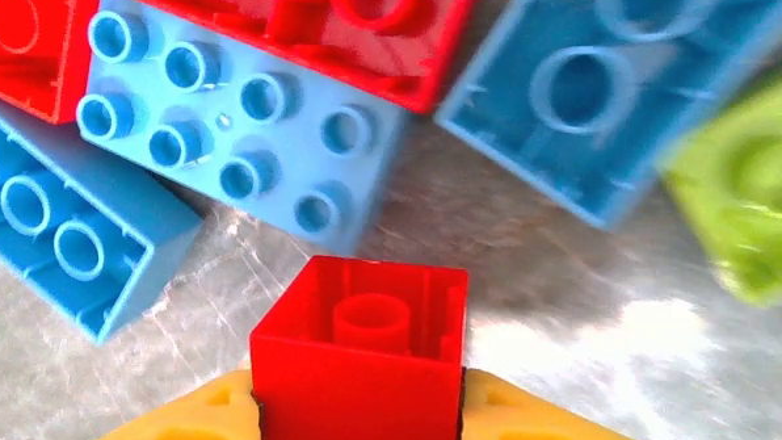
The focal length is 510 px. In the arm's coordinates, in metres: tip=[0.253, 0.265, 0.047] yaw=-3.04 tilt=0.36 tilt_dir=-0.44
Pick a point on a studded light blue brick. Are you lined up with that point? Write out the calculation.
Studded light blue brick: pixel (238, 114)
Where the gripper would land: (369, 401)
Offset right in the picture: about -0.028 m
Offset up in the picture: about 0.050 m
Picture right, in the arm's axes = (cos(yaw), sin(yaw)) = (cos(-3.04), sin(-3.04)) = (-0.995, -0.101)
Picture up, in the arm's axes = (-sin(yaw), cos(yaw)) = (0.101, -0.995)
Move = offset right * picture right + offset up * picture up = -0.028 * (-0.995, -0.101) + 0.050 * (0.101, -0.995) = (0.033, -0.047) m
Goal = tip + move = (0.253, 0.265) + (0.033, -0.047) = (0.286, 0.218) m
Length of the move = sqrt(0.033^2 + (-0.047)^2) = 0.057 m
Lined up (within 0.02 m)? 0.057 >= 0.02, so no
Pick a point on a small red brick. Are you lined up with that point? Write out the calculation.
Small red brick: pixel (360, 384)
Where the gripper would land: (369, 401)
Offset right in the picture: about 0.005 m
Offset up in the picture: about 0.018 m
Picture right, in the arm's axes = (cos(yaw), sin(yaw)) = (cos(-3.04), sin(-3.04)) = (-0.995, -0.101)
Picture up, in the arm's axes = (-sin(yaw), cos(yaw)) = (0.101, -0.995)
Move = offset right * picture right + offset up * picture up = 0.005 * (-0.995, -0.101) + 0.018 * (0.101, -0.995) = (-0.003, -0.018) m
Goal = tip + move = (0.253, 0.265) + (-0.003, -0.018) = (0.250, 0.247) m
Length of the move = sqrt((-0.003)^2 + (-0.018)^2) = 0.018 m
Lined up (within 0.02 m)? 0.018 < 0.02, so yes
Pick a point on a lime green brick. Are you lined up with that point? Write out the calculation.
Lime green brick: pixel (730, 200)
Where the gripper would land: (369, 401)
Offset right in the picture: about 0.058 m
Offset up in the picture: about 0.037 m
Picture right, in the arm's axes = (cos(yaw), sin(yaw)) = (cos(-3.04), sin(-3.04)) = (-0.995, -0.101)
Picture up, in the arm's axes = (-sin(yaw), cos(yaw)) = (0.101, -0.995)
Move = offset right * picture right + offset up * picture up = 0.058 * (-0.995, -0.101) + 0.037 * (0.101, -0.995) = (-0.054, -0.043) m
Goal = tip + move = (0.253, 0.265) + (-0.054, -0.043) = (0.199, 0.222) m
Length of the move = sqrt((-0.054)^2 + (-0.043)^2) = 0.069 m
Lined up (within 0.02 m)? 0.069 >= 0.02, so no
